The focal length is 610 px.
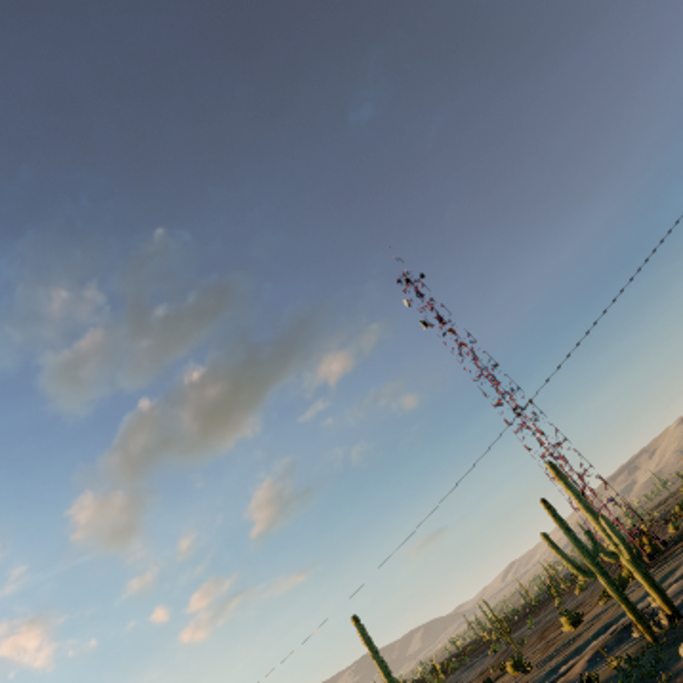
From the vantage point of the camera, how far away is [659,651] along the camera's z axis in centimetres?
2682

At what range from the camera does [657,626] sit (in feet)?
109

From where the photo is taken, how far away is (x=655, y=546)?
7653 centimetres

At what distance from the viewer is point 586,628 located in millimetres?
60959

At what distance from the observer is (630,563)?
31829 millimetres

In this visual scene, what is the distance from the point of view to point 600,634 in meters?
49.4

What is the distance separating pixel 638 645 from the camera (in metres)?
31.4

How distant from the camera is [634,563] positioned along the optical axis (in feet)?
104
